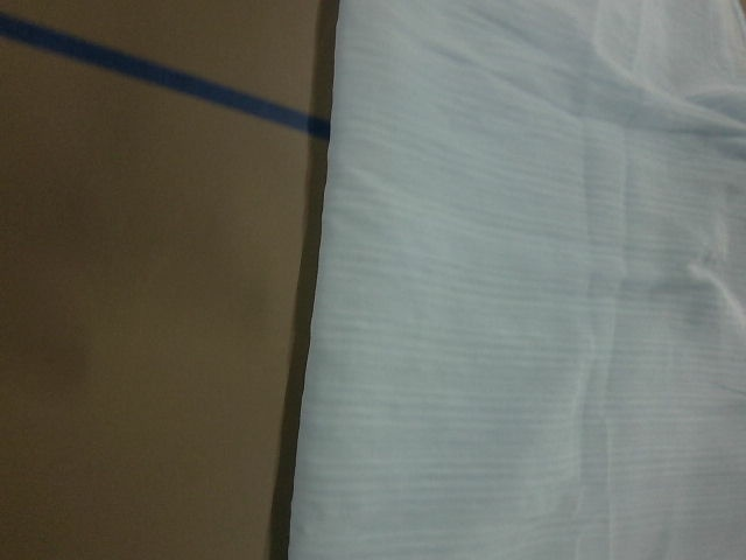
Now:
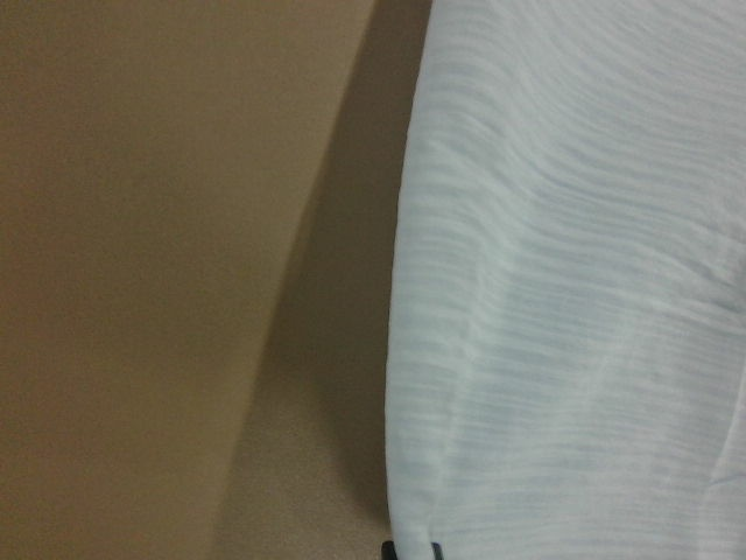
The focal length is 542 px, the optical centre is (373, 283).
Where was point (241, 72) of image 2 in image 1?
[194, 500]
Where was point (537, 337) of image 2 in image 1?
out of view
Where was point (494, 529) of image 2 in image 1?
out of view
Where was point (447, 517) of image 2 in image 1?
out of view
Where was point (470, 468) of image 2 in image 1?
out of view
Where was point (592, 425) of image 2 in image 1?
out of view
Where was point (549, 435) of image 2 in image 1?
out of view
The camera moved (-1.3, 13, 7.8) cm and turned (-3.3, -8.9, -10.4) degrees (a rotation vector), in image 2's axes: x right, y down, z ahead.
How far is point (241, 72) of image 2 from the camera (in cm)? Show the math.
Same point in image 1: (194, 500)
Lens distortion: small
Corrected for the turn = (194, 500) rotated by (3.3, 8.9, 10.4) degrees = (255, 430)
Parallax in y = 430 − 72 = 358 px
Pixels from centre = 430 − 283 = 147 px
Depth = (focal length × move down − pixels from centre × move ahead) ÷ parallax = (542 × 13 − 147 × 7.8) ÷ 358 = (7046 − 1146.6) ÷ 358 = 5899.4 ÷ 358 = 16.5 cm
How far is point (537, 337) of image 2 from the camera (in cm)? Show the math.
Same point in image 1: out of view, so can't triangulate
Depth by eye ≈ 19.3 cm
